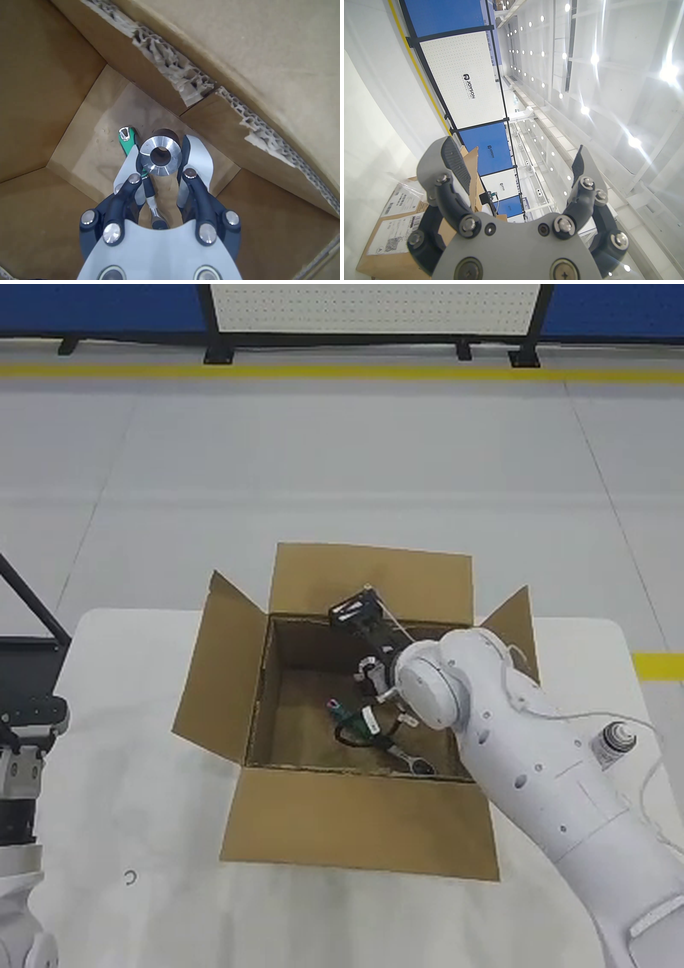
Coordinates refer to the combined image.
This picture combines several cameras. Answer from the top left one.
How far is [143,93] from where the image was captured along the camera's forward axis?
208mm

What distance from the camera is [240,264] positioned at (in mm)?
130

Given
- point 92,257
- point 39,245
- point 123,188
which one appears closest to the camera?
point 92,257

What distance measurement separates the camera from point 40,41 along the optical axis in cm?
9.9

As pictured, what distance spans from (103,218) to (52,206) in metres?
0.199

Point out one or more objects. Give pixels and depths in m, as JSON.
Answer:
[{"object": "box floor", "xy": [87, 149], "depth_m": 0.227}, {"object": "hollow metal cylinder", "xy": [160, 157], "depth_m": 0.121}]

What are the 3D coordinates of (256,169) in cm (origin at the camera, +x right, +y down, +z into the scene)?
(11.8, 3.3, 15.7)

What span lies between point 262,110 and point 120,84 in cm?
20.7

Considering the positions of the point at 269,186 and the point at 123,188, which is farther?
the point at 269,186

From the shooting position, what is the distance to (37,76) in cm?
12.0

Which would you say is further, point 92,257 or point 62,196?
point 62,196

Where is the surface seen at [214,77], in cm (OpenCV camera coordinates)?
(2.5, -3.3, 6.1)

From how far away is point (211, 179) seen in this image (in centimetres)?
22.8

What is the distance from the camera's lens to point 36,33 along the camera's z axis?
92mm

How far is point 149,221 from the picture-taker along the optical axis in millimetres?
245

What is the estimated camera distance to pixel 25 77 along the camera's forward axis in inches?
4.37

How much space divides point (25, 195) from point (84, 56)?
0.706 ft

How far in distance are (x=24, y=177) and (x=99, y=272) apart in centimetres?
25.5
